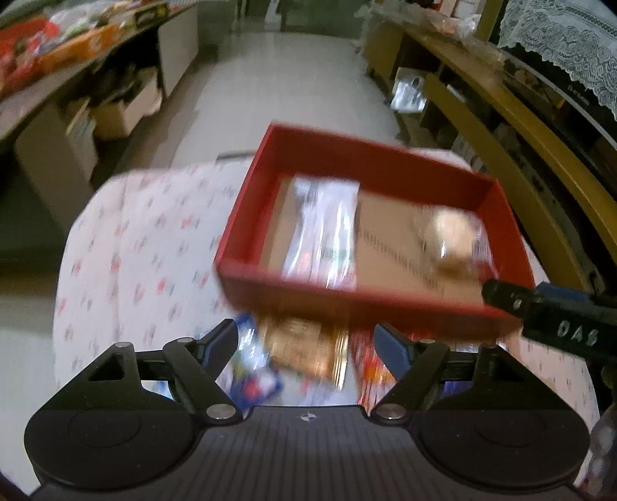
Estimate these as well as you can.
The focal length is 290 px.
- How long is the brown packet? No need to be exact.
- 3in
